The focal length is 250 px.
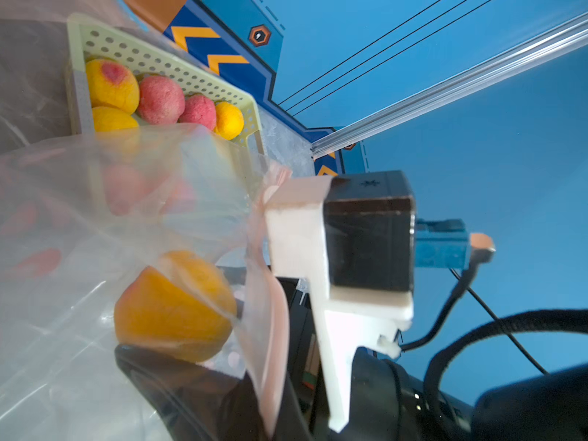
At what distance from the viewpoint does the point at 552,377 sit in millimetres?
94

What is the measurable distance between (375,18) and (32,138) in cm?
58.7

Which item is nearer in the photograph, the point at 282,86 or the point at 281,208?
the point at 281,208

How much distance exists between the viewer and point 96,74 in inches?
10.22

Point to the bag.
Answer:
[36, 229]

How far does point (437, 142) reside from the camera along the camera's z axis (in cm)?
72.8

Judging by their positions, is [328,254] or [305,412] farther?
[305,412]

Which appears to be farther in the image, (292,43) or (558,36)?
(558,36)

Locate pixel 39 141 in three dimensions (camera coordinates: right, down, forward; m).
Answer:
(-0.282, -0.082, 0.242)

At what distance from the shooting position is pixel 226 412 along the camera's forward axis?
8.5 cm

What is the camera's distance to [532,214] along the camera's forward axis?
0.61 m

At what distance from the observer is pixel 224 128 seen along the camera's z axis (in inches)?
16.94

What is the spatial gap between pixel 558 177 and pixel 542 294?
239 millimetres

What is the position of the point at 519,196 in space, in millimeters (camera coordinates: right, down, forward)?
(513, -53, 629)

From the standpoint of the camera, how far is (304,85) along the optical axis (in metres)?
0.63

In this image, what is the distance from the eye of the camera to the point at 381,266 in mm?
76

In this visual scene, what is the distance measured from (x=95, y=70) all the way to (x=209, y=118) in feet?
0.53

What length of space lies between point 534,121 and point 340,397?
0.79 meters
